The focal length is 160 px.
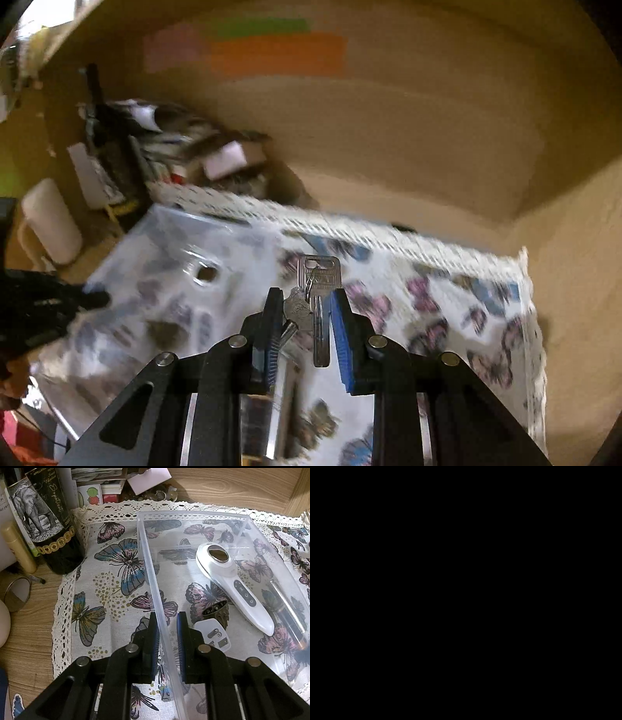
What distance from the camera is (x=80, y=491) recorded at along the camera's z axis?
0.189 meters

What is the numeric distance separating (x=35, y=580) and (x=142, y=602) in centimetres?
19.0

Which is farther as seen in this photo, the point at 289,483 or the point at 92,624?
the point at 289,483

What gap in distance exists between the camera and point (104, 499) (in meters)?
0.216

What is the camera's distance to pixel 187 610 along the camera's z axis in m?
0.192

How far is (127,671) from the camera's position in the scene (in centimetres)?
6.8

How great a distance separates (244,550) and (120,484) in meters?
0.222

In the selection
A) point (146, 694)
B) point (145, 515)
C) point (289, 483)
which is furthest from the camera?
point (289, 483)

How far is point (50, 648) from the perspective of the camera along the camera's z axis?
16.8cm

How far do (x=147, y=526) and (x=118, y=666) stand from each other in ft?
0.529

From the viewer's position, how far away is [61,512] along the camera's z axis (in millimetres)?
157

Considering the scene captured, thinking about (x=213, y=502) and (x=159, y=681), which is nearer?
(x=159, y=681)

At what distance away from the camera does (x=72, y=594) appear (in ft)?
0.663

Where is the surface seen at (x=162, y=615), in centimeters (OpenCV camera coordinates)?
(0.5, 1.5, 11.1)

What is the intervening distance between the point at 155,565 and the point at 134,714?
0.622 ft

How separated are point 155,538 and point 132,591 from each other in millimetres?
75

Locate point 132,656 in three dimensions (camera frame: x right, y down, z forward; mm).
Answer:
(-11, 32, 77)

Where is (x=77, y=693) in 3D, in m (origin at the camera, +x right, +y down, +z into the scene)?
(-0.032, 0.042, 0.052)

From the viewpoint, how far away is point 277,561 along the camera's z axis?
6.33 inches

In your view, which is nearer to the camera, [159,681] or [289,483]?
[159,681]

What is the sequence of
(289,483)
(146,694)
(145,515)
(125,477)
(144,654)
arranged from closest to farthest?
1. (144,654)
2. (146,694)
3. (145,515)
4. (125,477)
5. (289,483)

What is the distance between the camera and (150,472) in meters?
0.218

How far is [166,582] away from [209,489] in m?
0.286
